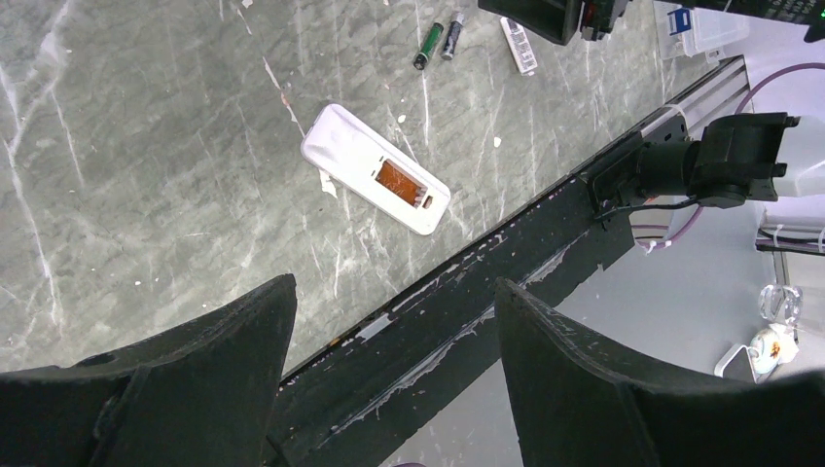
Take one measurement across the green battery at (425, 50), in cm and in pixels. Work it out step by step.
Actual span ≈ 4.5 cm
Edge pixels: (416, 68), (440, 24)
Span in the image = √((440 - 416)² + (68 - 24)²) = 50 px
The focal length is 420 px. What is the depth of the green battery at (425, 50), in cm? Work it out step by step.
Depth = focal length × actual span / span in the image = 420 × 4.5 / 50 = 37.8 cm
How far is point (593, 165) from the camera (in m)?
0.48
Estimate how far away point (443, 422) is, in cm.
40.6
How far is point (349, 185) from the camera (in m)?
0.33
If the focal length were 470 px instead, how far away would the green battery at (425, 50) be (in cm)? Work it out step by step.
Depth = focal length × actual span / span in the image = 470 × 4.5 / 50 = 42.3 cm
